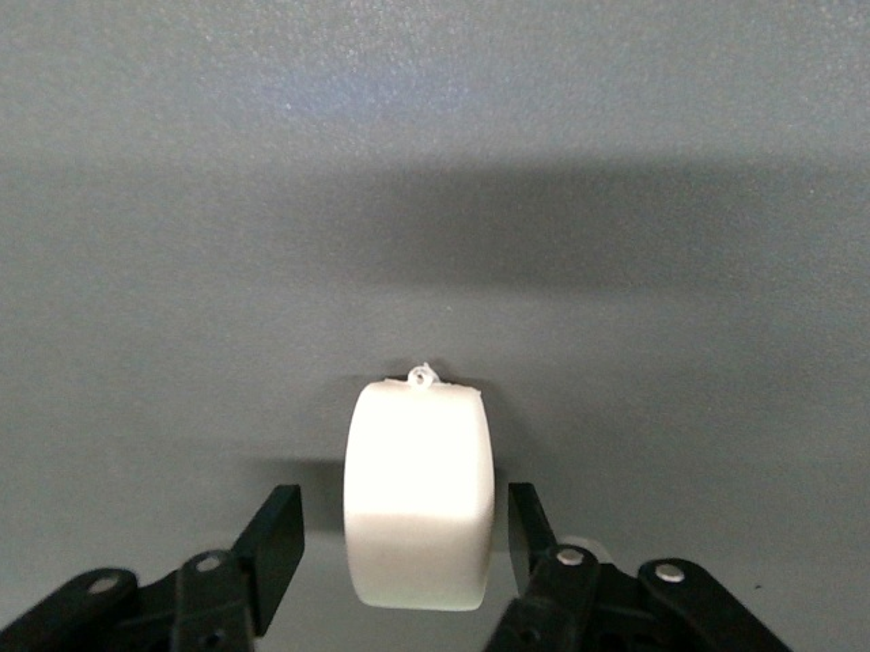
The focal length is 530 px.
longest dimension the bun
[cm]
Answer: about 6.5 cm
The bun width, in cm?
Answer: about 3.9 cm
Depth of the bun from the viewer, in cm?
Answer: about 13.1 cm
